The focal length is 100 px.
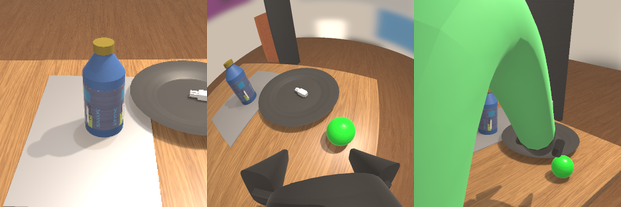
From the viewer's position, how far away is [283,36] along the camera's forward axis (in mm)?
1574

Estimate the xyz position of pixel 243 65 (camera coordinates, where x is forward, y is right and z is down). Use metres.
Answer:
(0.551, -0.440, -0.249)

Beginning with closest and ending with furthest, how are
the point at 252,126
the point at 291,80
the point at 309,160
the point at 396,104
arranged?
1. the point at 309,160
2. the point at 252,126
3. the point at 291,80
4. the point at 396,104

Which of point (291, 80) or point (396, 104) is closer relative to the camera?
point (291, 80)

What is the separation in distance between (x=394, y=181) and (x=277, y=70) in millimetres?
1500

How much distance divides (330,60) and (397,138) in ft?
7.12

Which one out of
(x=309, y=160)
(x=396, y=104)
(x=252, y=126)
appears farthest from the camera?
(x=396, y=104)

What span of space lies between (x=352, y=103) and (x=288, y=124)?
6.79 inches

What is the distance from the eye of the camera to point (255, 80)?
391mm

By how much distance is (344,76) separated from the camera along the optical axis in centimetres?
34.4

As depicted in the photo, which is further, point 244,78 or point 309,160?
point 244,78

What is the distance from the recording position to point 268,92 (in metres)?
0.31

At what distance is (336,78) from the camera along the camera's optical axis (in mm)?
339

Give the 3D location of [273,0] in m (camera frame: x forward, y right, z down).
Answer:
(0.987, -0.602, -1.670)

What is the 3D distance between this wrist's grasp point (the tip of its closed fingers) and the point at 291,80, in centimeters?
29.7

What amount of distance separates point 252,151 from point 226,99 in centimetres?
29.3

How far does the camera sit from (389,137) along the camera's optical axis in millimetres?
994

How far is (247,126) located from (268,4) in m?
1.79

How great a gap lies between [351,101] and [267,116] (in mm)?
224

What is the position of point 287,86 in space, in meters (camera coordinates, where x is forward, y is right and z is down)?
(0.328, -0.074, -0.057)

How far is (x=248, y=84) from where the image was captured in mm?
274

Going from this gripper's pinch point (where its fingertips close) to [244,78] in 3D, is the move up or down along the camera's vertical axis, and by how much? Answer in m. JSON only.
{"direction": "up", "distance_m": 0.125}

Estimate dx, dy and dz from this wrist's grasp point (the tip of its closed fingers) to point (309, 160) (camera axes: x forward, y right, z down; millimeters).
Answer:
(92, -11, 61)

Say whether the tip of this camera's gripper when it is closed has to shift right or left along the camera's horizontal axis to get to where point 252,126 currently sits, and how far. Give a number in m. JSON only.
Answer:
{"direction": "left", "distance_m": 0.167}

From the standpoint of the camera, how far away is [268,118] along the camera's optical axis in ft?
0.77

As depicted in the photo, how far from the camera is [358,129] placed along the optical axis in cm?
21.3
